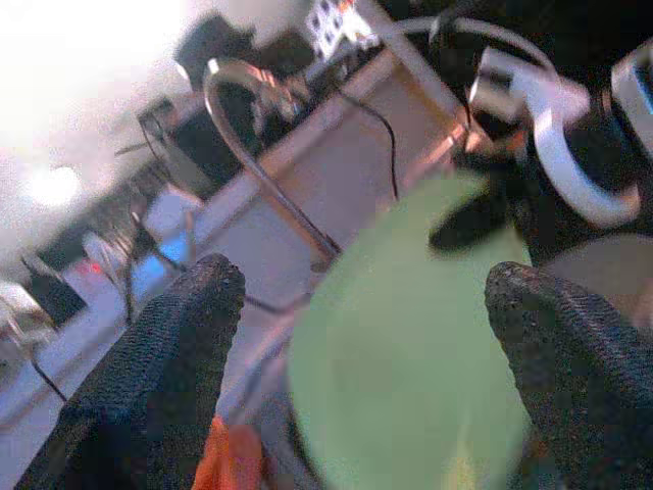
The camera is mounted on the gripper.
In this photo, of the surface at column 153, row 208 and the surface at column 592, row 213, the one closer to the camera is the surface at column 592, row 213.
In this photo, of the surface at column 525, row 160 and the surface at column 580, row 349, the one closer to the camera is the surface at column 580, row 349.
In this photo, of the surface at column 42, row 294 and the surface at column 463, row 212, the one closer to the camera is the surface at column 463, row 212.
